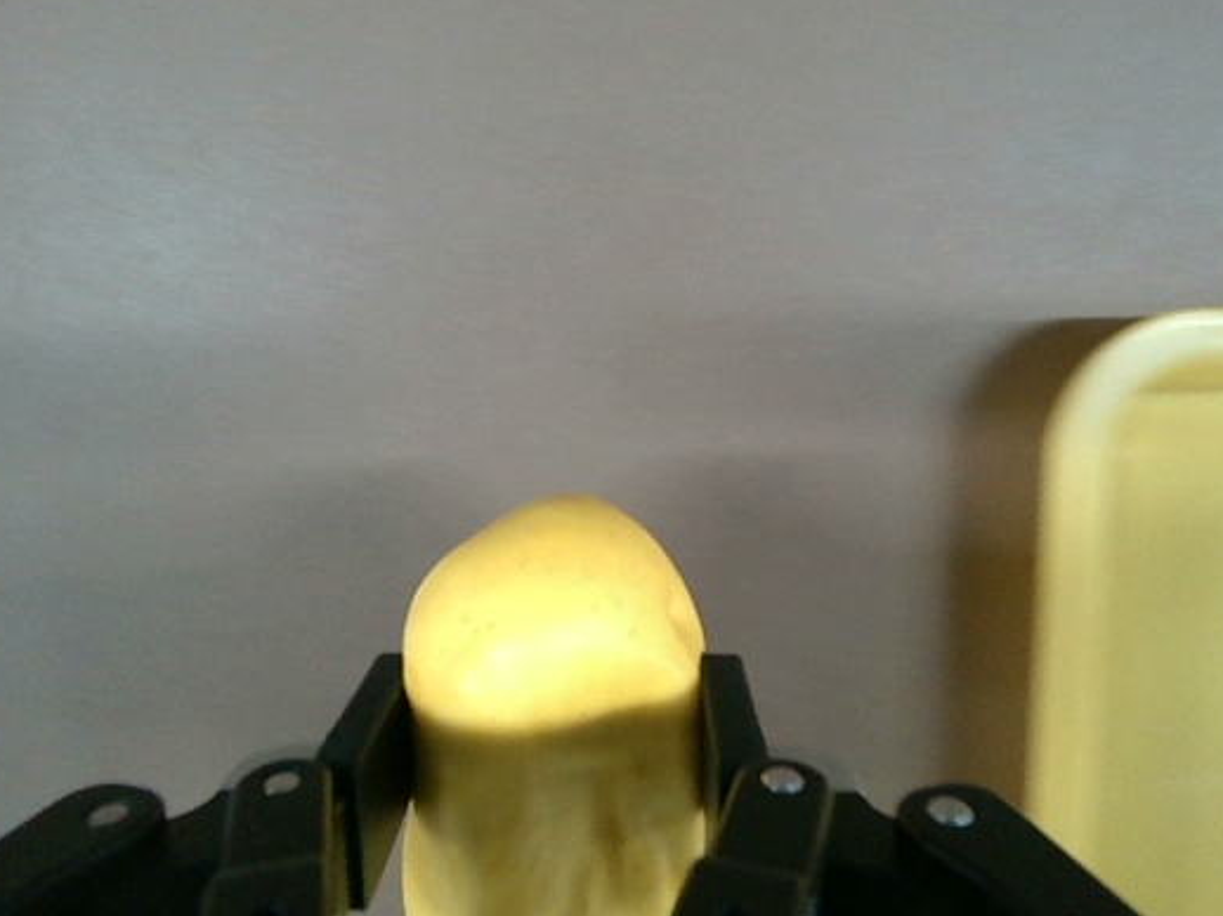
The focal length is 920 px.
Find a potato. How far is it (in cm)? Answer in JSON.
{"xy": [551, 671], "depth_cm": 13.3}
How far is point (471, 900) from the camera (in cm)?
13.5
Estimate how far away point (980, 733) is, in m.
0.25
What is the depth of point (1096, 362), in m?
0.23
